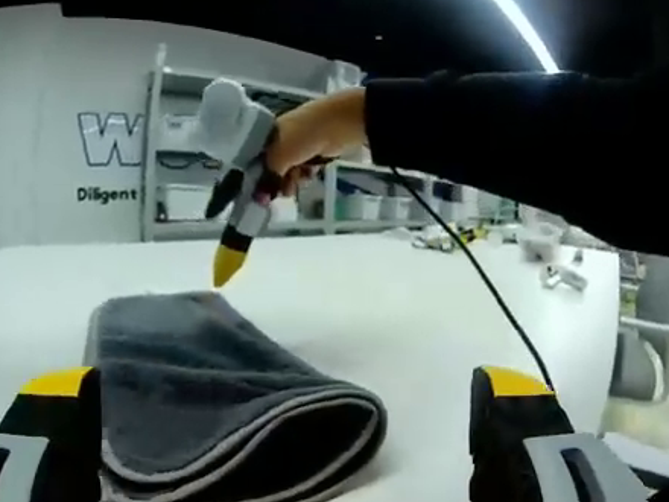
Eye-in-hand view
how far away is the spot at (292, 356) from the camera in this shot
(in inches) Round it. It's about 11 inches away.
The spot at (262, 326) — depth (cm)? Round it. It's roughly 40 centimetres from the lens.
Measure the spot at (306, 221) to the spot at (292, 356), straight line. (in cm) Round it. They're about 258 centimetres apart.
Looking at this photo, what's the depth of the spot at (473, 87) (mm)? Somewhere near 224 millimetres.
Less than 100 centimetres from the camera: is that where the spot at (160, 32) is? no
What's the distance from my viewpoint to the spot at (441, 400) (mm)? 257 millimetres from the camera.
